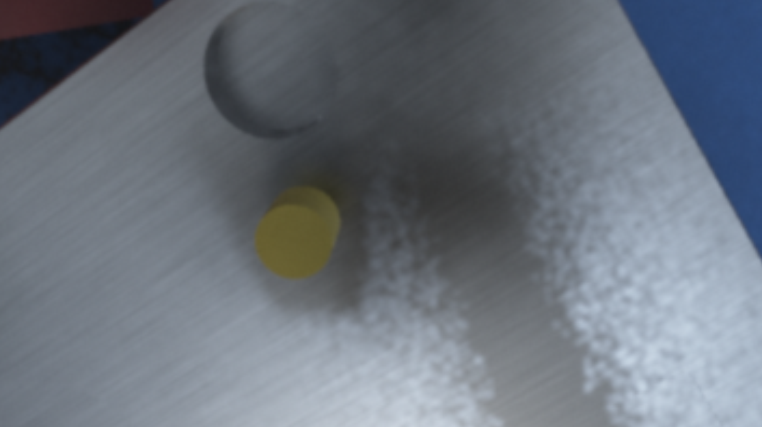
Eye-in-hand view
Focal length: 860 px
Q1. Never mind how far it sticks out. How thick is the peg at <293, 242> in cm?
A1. 1.3

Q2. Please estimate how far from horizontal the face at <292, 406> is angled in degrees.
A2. 0

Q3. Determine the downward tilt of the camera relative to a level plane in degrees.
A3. 74

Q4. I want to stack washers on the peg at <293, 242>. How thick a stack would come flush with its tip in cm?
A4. 1.3

